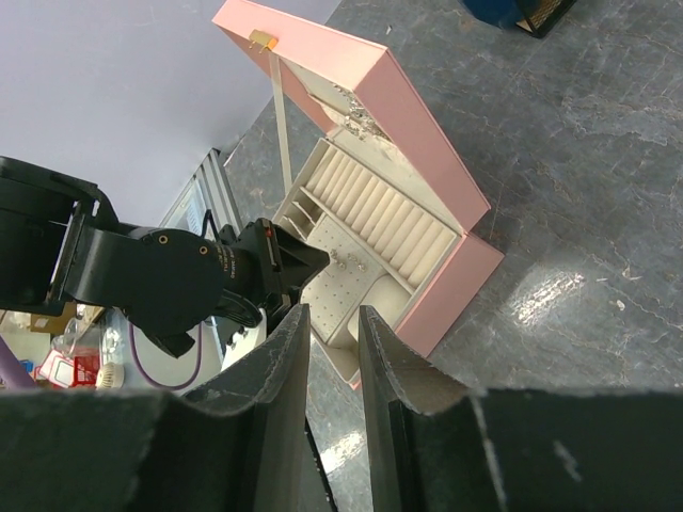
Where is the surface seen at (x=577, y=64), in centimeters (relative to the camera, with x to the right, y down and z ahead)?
(21.9, -17.7, 38.0)

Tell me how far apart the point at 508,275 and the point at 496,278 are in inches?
0.44

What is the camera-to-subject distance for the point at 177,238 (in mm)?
217

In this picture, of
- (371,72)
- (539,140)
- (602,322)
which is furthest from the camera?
(539,140)

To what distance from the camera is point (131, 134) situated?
2.528 ft

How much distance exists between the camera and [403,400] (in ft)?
0.229

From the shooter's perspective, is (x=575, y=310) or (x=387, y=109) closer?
(x=387, y=109)

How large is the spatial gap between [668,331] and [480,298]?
0.471ft

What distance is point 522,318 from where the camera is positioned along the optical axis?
36.5 centimetres

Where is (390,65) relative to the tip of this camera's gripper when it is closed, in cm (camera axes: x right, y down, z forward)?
(2.7, -11.7, 6.0)

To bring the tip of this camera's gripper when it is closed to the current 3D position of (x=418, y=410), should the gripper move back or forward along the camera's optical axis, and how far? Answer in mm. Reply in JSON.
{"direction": "back", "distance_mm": 88}

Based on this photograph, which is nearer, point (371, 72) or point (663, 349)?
point (371, 72)

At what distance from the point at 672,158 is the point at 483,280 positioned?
171mm

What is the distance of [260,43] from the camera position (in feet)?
0.906

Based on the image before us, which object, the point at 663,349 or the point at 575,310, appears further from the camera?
the point at 575,310

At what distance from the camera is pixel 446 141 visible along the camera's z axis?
26.0cm

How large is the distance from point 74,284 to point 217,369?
500 mm

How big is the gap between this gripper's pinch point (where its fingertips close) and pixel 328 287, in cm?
28.0

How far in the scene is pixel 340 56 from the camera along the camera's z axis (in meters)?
0.223

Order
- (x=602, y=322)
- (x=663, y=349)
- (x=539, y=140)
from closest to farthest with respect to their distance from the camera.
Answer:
1. (x=663, y=349)
2. (x=602, y=322)
3. (x=539, y=140)

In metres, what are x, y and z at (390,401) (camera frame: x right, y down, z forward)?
(0.009, 0.027, 0.078)

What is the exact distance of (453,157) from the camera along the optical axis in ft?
0.891

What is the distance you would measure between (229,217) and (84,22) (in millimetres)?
358

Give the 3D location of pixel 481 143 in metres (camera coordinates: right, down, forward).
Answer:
(0.147, -0.118, 0.431)

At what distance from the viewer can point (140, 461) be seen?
0.115 ft

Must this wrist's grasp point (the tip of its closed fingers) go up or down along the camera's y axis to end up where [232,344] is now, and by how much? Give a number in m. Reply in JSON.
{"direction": "down", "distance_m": 0.048}

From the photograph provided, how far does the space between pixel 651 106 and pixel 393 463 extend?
0.387m
